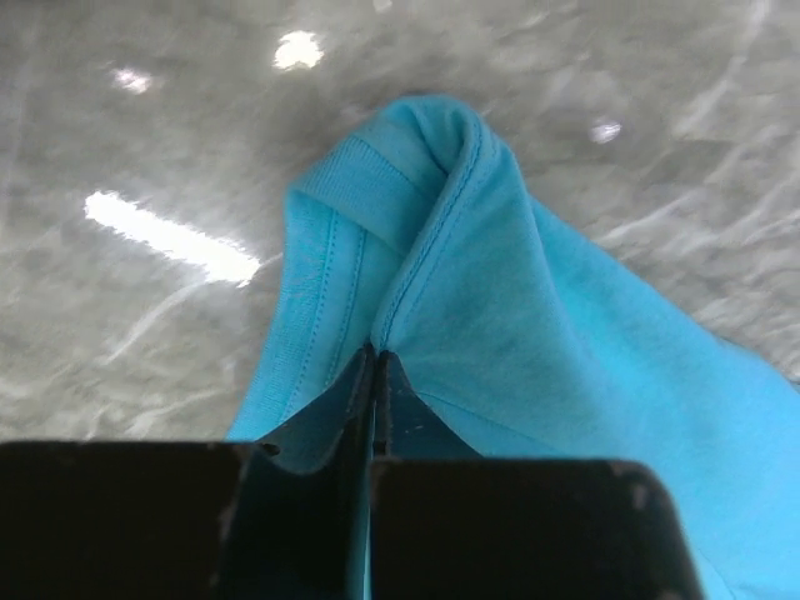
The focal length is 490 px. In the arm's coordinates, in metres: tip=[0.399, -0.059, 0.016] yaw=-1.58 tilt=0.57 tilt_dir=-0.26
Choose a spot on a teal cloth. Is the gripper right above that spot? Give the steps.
Teal cloth: pixel (543, 350)
Where the gripper would land: (377, 355)
Gap right in the image: about 0.050 m
Gap up in the image: about 0.003 m
Image right, in the arm's axes = (cos(yaw), sin(yaw)) = (cos(-1.58), sin(-1.58)) = (-0.009, -1.000)
Image up, in the arm's axes = (-sin(yaw), cos(yaw)) = (1.000, -0.009)
Move = gap right * image right + gap up * image up = 0.050 * (-0.009, -1.000) + 0.003 * (1.000, -0.009) = (0.003, -0.050) m
Target = tip + move = (0.399, -0.059) + (0.003, -0.050) = (0.402, -0.109) m
Length of the move = sqrt(0.003^2 + (-0.050)^2) = 0.050 m
Lined up (within 0.02 m)? 0.050 >= 0.02, so no
